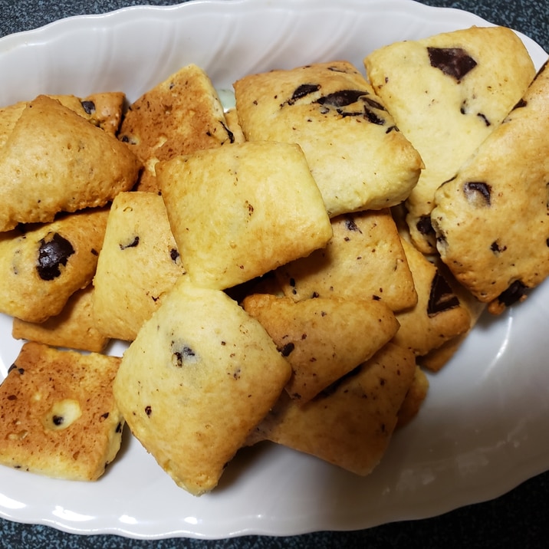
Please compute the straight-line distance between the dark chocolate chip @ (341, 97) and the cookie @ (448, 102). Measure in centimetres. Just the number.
3.1
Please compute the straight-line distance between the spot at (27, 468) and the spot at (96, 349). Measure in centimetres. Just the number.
4.0
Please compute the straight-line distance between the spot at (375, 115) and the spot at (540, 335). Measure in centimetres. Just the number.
8.7
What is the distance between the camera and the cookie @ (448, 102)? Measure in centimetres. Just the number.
20.7
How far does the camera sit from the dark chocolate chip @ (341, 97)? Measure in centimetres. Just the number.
20.4
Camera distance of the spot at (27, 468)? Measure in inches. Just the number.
8.6
